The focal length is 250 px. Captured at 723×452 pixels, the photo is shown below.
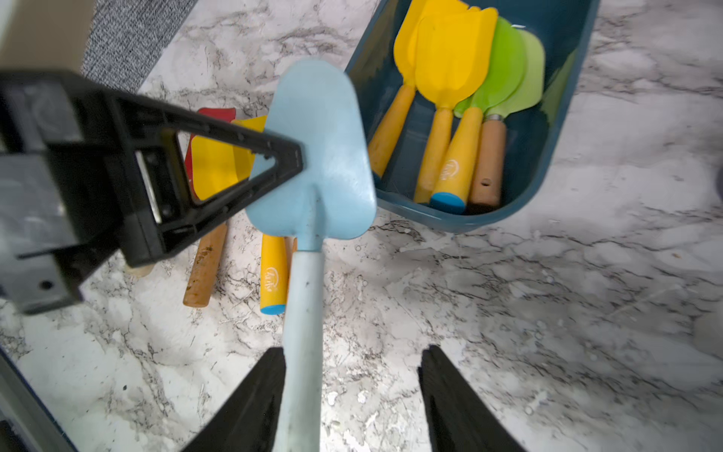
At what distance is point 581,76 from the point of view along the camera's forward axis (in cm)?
23.8

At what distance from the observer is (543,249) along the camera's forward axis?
0.203 m

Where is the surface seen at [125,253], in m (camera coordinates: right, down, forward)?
(-0.090, 0.013, 0.100)

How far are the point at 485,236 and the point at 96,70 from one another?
0.640 m

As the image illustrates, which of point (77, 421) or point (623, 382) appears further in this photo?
point (77, 421)

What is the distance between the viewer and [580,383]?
173 millimetres

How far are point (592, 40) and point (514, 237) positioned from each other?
20.5 centimetres

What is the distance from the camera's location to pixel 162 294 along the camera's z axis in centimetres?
28.1

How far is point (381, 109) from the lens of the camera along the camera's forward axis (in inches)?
10.66

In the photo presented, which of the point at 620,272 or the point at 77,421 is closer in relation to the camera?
the point at 620,272

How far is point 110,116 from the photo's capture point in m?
0.082

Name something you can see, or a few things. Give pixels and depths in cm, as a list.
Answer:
- storage box (508, 212): 15.4 cm
- marble table (547, 313): 19.0 cm

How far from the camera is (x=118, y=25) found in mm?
434

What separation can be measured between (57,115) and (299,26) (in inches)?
15.07

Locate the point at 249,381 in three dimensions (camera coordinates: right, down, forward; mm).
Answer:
(-31, 45, 76)

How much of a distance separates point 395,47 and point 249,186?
222 millimetres

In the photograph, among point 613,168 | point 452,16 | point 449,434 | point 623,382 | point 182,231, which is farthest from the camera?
point 452,16

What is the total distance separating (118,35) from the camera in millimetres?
439
